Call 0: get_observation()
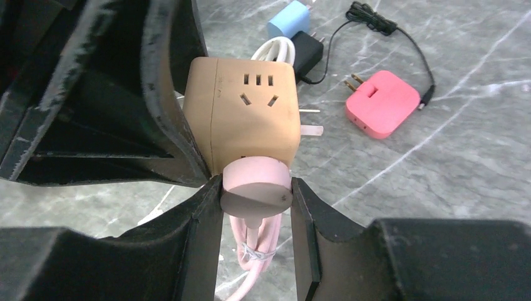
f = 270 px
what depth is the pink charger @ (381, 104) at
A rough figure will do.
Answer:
11 inches
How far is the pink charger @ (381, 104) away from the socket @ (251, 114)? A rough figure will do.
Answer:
8 inches
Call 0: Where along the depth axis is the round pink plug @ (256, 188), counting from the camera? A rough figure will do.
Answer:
5 inches
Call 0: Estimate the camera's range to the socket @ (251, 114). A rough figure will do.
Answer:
5 inches
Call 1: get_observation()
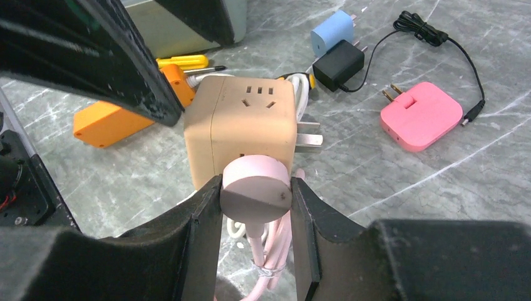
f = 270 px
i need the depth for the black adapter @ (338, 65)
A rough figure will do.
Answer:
12 inches
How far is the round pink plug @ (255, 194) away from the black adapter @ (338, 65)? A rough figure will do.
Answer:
9 inches
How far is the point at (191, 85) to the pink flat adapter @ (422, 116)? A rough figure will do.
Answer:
11 inches
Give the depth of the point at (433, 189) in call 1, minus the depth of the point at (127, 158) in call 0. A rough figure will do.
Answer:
5 inches
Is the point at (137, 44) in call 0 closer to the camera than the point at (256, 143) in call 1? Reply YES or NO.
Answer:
YES
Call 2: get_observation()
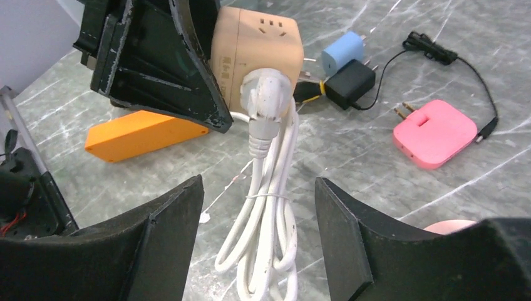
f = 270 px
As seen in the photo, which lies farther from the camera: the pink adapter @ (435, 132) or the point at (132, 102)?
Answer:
The pink adapter @ (435, 132)
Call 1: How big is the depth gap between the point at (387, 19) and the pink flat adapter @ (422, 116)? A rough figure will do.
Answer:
3 inches
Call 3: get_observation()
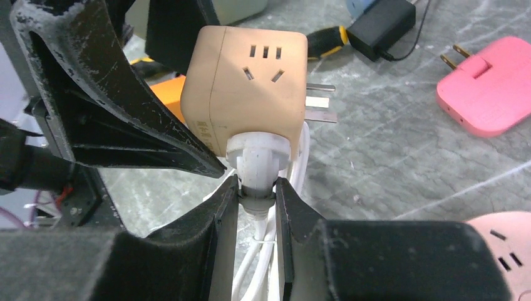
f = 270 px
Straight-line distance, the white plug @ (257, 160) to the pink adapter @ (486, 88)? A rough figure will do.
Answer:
7 inches
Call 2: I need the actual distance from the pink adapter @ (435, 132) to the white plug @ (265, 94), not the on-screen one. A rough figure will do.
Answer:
8 inches
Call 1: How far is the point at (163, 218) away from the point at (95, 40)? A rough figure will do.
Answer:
3 inches
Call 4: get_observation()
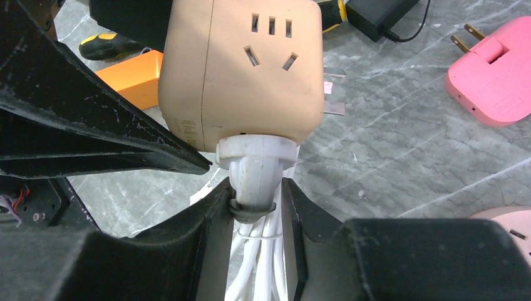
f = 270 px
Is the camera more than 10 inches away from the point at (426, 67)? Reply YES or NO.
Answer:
NO
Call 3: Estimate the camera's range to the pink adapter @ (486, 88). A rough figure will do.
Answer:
8 inches
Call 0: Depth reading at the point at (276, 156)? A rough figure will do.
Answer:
5 inches
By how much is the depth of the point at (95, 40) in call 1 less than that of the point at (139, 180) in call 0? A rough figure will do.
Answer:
1 inch
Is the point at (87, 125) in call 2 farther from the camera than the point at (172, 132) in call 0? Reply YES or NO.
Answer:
YES
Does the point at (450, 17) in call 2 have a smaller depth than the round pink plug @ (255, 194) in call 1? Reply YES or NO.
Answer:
NO
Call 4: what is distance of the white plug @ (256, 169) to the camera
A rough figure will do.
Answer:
4 inches
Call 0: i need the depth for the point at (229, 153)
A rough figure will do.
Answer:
5 inches
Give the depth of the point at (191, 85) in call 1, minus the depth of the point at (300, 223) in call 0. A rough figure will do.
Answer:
10 inches
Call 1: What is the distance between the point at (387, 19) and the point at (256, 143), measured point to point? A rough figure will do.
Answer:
12 inches
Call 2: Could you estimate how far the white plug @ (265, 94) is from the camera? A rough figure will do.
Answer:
6 inches
